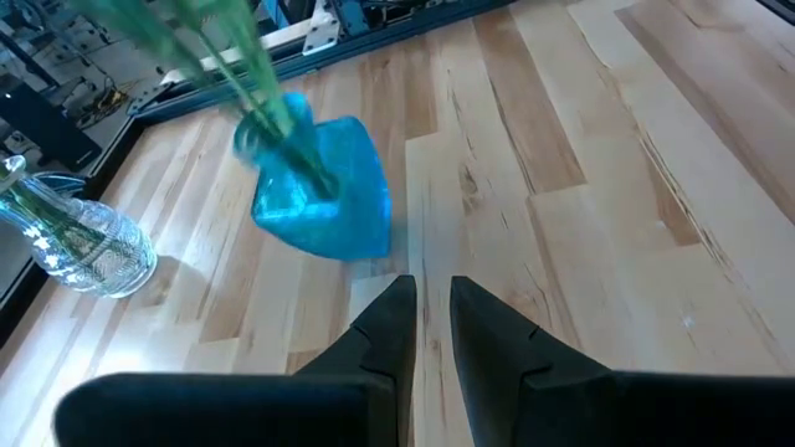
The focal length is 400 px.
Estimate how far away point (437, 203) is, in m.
0.314
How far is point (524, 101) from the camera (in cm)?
35.7
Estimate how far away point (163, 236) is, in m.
0.408
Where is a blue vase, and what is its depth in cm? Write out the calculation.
Pixel: (324, 209)
Edges: (255, 195), (379, 163)
Size in pixels = √((379 - 255)² + (195 - 163)²) = 128 px
Actual size ≈ 7.6 cm
Distance = focal length · actual size / size in pixels = 400 · 7.6 / 128 = 23.8 cm
